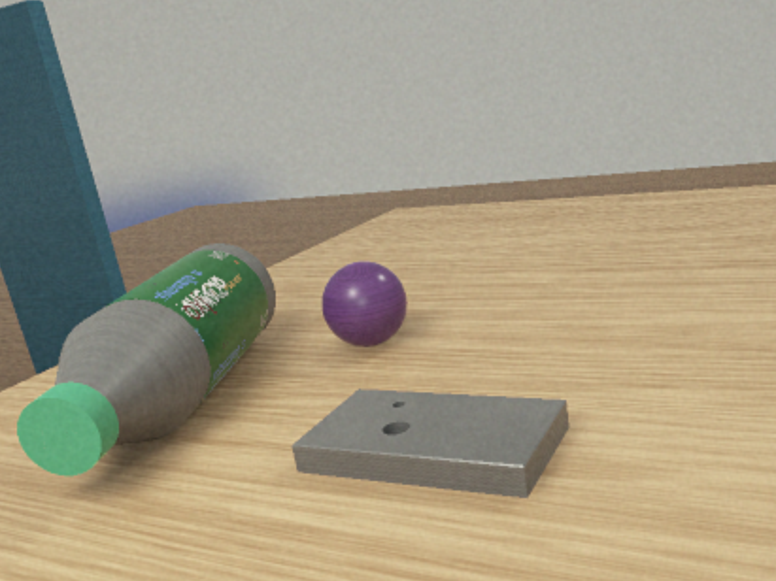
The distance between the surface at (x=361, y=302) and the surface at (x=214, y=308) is 68 mm.
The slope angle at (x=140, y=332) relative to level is 42°.
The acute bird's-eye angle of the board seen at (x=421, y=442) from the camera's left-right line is 28°.
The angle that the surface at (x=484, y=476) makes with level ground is 90°.
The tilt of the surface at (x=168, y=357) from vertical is 20°.
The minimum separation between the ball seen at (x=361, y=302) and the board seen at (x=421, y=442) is 64 mm.
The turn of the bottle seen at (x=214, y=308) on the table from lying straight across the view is 82°.
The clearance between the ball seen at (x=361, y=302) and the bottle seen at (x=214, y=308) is 32 mm.
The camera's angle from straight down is 75°.
